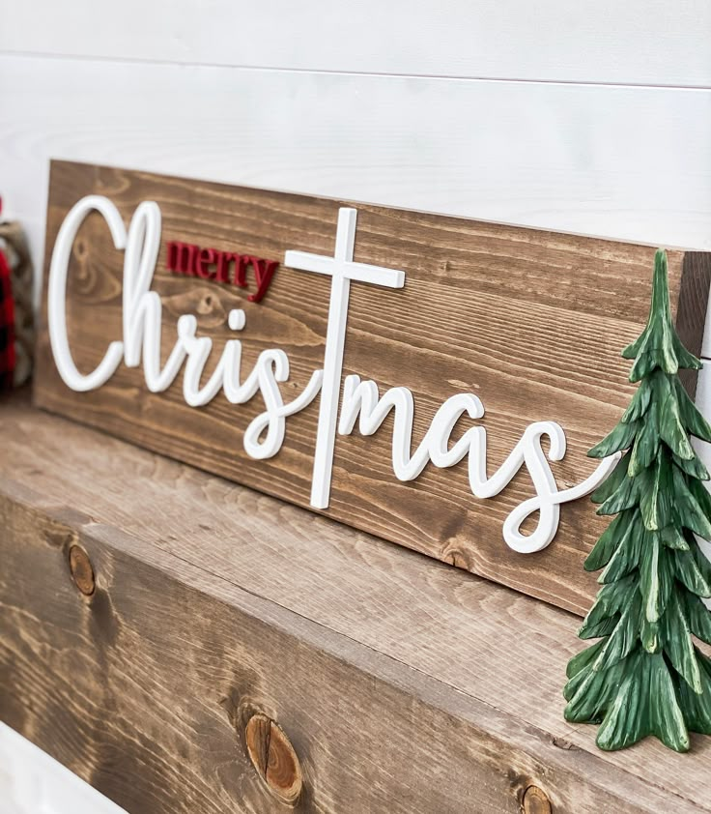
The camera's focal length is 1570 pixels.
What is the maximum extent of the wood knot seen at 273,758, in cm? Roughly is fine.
My estimate is 5 cm.
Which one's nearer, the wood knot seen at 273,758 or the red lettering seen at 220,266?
That would be the wood knot.
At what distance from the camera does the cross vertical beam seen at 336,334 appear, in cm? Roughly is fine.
91 cm from the camera.
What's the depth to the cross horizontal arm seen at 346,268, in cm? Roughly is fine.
About 90 cm from the camera.
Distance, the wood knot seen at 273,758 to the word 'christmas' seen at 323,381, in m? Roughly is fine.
~0.23 m
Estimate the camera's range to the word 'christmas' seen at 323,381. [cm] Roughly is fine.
The depth is 92 cm.
